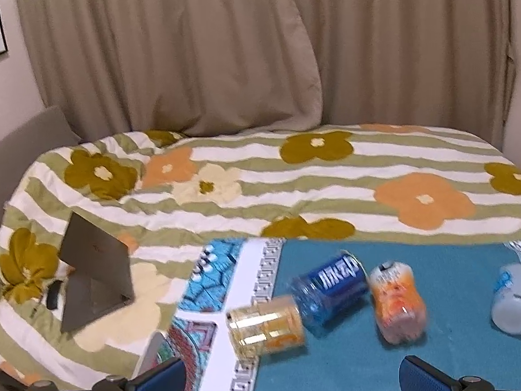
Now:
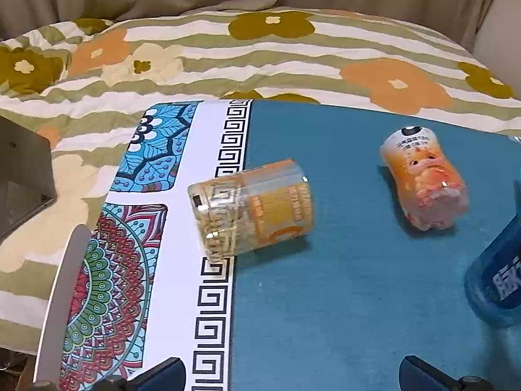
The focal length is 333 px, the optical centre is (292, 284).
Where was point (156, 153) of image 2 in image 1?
[211, 283]
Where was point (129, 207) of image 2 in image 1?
[191, 323]
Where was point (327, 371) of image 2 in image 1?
out of view
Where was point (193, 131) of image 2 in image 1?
[237, 268]
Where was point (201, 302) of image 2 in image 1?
[232, 389]
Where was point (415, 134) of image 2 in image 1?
[388, 269]
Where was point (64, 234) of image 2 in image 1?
[141, 331]
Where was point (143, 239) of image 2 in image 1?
[198, 345]
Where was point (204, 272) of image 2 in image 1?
[236, 370]
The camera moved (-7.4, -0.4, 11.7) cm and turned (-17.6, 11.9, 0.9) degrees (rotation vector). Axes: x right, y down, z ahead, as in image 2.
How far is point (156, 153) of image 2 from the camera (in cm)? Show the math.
In image 1: (211, 283)
Lens distortion: too large to triangulate
Estimated depth: about 30.0 cm
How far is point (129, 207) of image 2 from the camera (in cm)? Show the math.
In image 1: (191, 323)
Lens distortion: too large to triangulate
Estimated depth: about 26.7 cm
